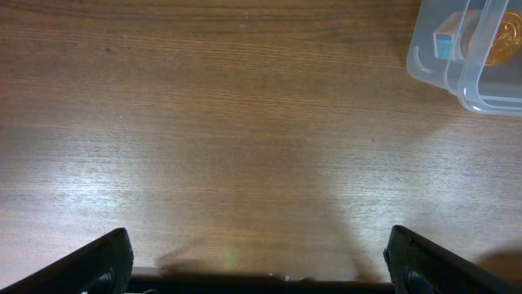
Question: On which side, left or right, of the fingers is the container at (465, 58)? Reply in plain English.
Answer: In the photo, the container at (465, 58) is found to the right of the gripper.

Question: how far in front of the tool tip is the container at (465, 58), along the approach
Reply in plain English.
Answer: Looking down the gripper's axis, the fingertips are behind the container at (465, 58) by 102 millimeters.

